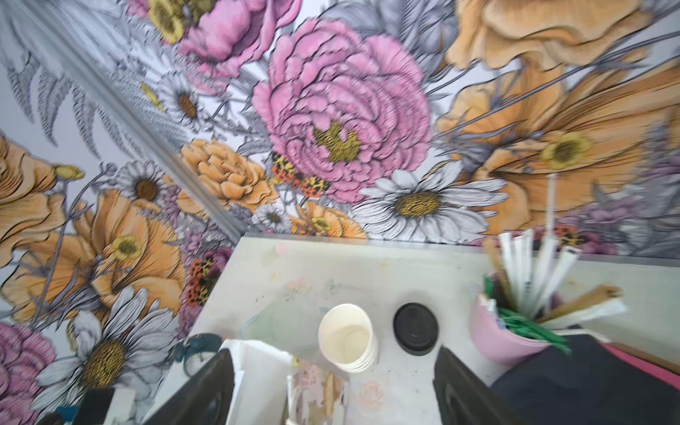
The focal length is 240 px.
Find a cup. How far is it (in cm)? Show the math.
Position in the image: (348, 343)
Edge pixels: (319, 348), (373, 330)
Size in pixels = sqrt((373 - 319)^2 + (348 - 330)^2) = 57 px
True size: about 10.0 cm
Depth = focal length * true size / size in pixels = 240 * 10.0 / 57 = 42.1 cm
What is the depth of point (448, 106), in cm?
37.3
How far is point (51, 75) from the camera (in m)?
0.446
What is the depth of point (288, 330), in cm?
59.4
